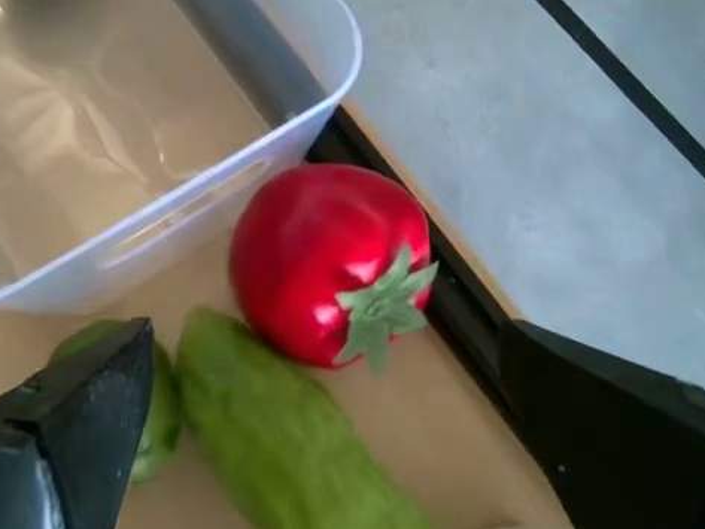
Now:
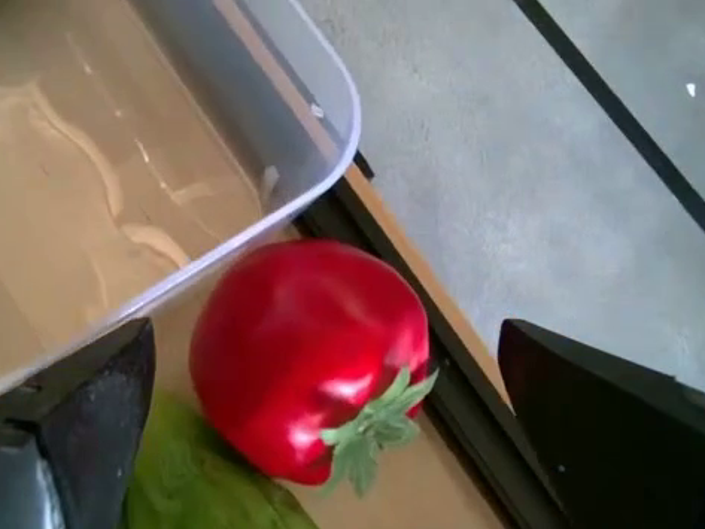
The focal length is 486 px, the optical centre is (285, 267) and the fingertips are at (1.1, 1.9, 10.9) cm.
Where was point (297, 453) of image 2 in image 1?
[319, 326]
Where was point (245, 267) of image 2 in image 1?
[271, 188]
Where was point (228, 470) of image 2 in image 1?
[263, 355]
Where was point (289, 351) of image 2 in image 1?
[310, 239]
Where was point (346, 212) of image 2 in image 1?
[359, 153]
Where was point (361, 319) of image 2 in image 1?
[369, 213]
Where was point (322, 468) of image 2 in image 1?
[341, 335]
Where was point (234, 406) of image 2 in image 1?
[266, 288]
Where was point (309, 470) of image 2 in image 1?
[330, 341]
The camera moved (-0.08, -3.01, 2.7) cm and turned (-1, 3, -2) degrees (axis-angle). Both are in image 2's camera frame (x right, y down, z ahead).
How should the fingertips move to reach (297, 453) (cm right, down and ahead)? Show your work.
Same point in image 1: (319, 326)
Lens distortion: small
Without the rotation = (319, 326) rotated by (1, -3, 2) degrees = (292, 318)
Disparity in y = 318 - 453 = -135 px
Pixels from centre = 318 - 267 = 51 px
Depth = (focal length * move down - pixels from centre * move ahead) / disparity = (486 * (-3.01) - 51 * 2.7) / (-135) = (-1462.86 - 137.7) / (-135) = -1600.56 / (-135) = 11.9 cm
Right of the camera = (x - centre x) * depth / focal length = (297 - 285) * 11.9 / 486 = 0.3 cm
Down from the camera = (y - centre y) * depth / focal length = (453 - 267) * 11.9 / 486 = 4.6 cm
From the fingertips = (right, down, depth) - fingertips = (0.3, 4.6, 11.9) - (1.1, 1.9, 10.9) = (-0.8, 2.7, 1.0) cm
Between the fingers? no
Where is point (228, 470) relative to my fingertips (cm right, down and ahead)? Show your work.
Same point in image 1: (263, 355)
Lens distortion: small
Without the rotation = (263, 355) rotated by (1, -3, 2) degrees = (235, 345)
Disparity in y = 345 - 470 = -125 px
Pixels from centre = 345 - 267 = 78 px
Depth = (focal length * move down - pixels from centre * move ahead) / disparity = (486 * (-3.01) - 78 * 2.7) / (-125) = (-1462.86 - 210.6) / (-125) = -1673.46 / (-125) = 13.4 cm
Right of the camera = (x - centre x) * depth / focal length = (228 - 285) * 13.4 / 486 = -1.6 cm
Down from the camera = (y - centre y) * depth / focal length = (470 - 267) * 13.4 / 486 = 5.6 cm
From the fingertips = (right, down, depth) - fingertips = (-1.6, 5.6, 13.4) - (1.1, 1.9, 10.9) = (-2.7, 3.7, 2.5) cm
Between the fingers? no
